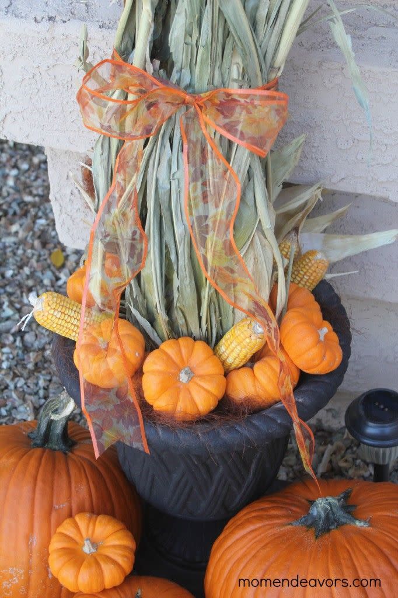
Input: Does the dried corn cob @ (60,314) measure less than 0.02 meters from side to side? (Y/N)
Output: N
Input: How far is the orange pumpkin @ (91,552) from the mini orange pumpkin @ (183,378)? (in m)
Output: Around 0.224 meters, point to point.
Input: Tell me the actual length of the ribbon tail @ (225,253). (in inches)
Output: Around 15.3 inches long.
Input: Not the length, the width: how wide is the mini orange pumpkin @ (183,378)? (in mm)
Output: roughly 87 millimeters
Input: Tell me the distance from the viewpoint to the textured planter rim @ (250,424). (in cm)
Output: It's 101.2 centimeters away.
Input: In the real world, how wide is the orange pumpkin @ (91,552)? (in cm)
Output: 8.7 centimeters wide.
